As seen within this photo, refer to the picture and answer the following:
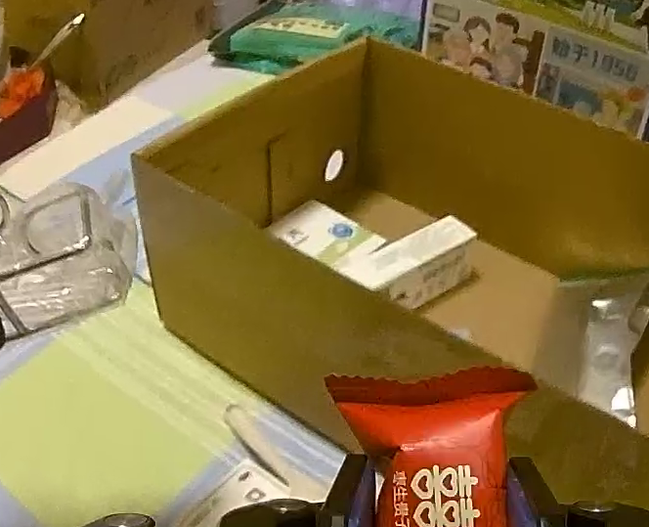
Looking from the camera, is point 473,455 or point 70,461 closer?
point 473,455

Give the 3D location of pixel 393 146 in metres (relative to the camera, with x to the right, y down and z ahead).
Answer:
(0.051, -0.089, 0.551)

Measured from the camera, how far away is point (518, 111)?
46.7 cm

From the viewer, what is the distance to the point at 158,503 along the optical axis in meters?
0.377

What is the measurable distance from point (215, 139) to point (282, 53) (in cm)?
30.3

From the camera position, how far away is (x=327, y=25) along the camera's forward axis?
725 millimetres

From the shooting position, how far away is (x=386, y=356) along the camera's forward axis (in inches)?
12.98

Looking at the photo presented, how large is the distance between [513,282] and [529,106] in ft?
0.411

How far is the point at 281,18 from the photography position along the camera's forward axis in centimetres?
73.9

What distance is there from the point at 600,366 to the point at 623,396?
0.071 feet

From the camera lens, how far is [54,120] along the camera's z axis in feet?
4.022

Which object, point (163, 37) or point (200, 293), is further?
point (163, 37)

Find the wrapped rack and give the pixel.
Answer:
[29, 259]

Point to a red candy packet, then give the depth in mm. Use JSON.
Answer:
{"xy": [440, 504], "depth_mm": 115}

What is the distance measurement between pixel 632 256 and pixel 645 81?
0.173 m

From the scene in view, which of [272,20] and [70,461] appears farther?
[272,20]

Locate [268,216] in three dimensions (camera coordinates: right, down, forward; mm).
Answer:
(-40, -33, 516)

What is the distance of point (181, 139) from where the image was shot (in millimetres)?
418

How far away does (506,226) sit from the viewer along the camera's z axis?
1.702 ft
